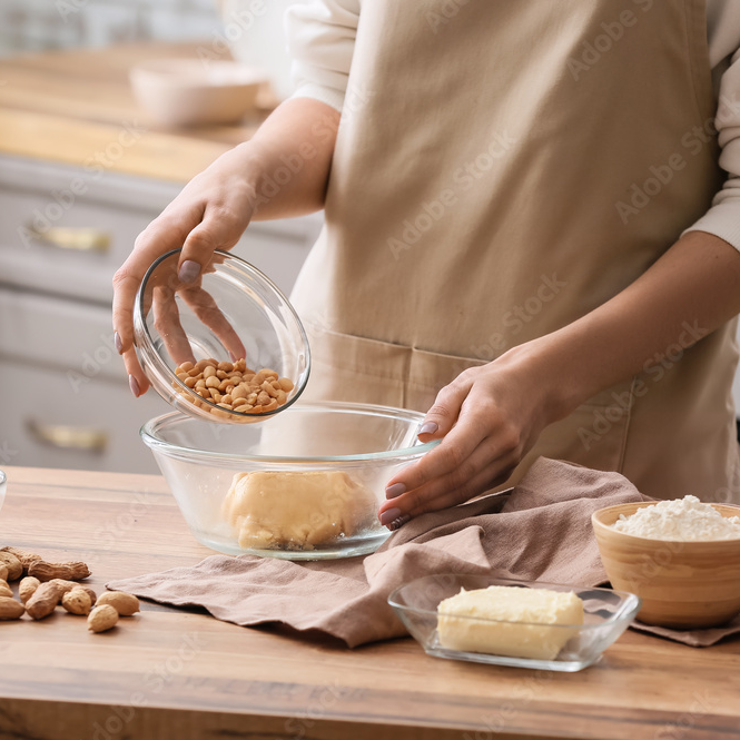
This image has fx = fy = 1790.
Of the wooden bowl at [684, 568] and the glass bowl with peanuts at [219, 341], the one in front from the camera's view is the wooden bowl.
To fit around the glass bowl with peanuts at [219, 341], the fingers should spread 14.9 cm.
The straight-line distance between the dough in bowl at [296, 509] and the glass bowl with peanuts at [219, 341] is 19.9 cm.
